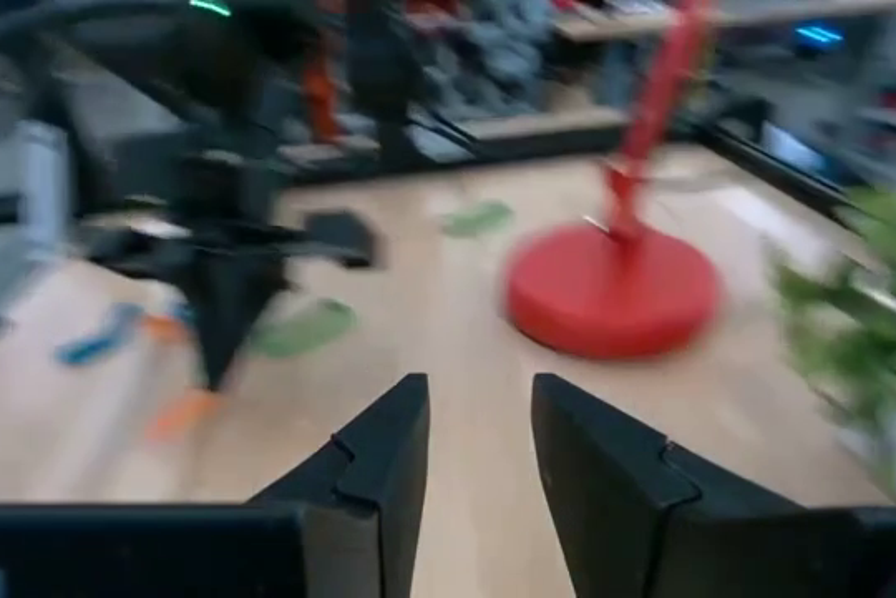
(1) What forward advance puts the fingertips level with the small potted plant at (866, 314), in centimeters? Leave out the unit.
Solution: 9
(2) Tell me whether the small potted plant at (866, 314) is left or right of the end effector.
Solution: right
